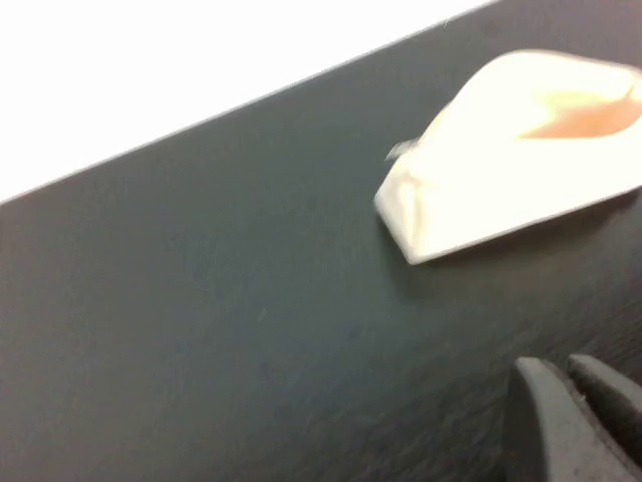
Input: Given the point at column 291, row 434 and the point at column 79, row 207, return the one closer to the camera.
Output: The point at column 291, row 434
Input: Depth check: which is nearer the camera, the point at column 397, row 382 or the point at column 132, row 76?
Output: The point at column 397, row 382
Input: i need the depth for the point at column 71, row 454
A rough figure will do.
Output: 0.39 m
